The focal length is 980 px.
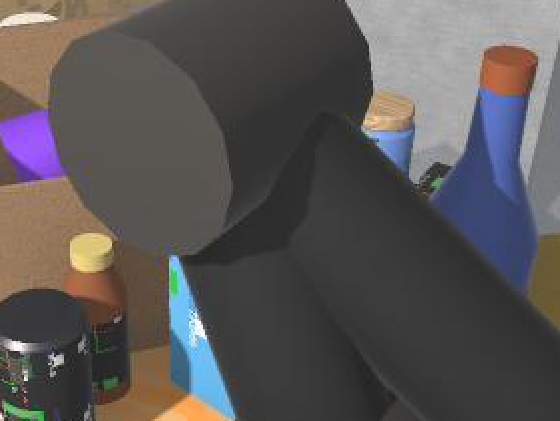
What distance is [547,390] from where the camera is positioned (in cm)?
48.6

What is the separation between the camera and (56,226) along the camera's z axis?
69.9 centimetres

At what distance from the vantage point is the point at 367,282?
0.462 m

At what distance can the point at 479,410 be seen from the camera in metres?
0.484

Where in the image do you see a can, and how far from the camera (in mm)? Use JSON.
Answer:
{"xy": [42, 382], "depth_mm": 619}

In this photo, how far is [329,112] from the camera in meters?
0.464

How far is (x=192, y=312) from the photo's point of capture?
27.85 inches

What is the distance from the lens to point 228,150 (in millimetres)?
404

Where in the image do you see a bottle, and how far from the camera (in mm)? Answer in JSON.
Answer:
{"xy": [104, 314], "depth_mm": 692}
